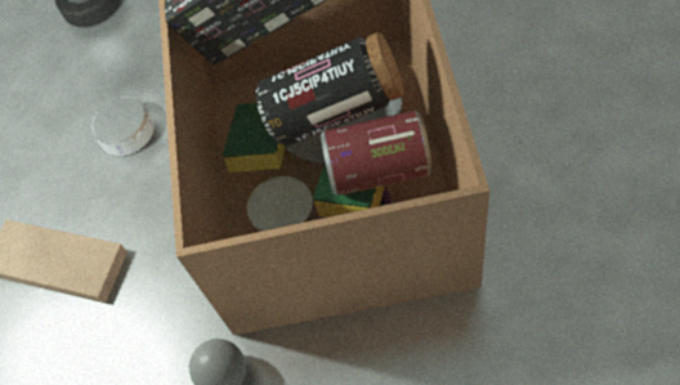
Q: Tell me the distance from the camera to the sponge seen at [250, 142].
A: About 92.0cm.
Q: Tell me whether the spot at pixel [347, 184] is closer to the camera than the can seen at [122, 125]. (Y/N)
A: Y
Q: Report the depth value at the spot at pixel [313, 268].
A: That's 78.0cm.
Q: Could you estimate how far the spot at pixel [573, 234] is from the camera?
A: Looks like 91.1cm.
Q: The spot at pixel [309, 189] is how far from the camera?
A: Roughly 98.7cm.
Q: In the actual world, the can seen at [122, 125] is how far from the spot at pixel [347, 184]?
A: Looks like 39.2cm.
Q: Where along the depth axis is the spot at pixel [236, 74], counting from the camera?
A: I'd say 109.0cm.
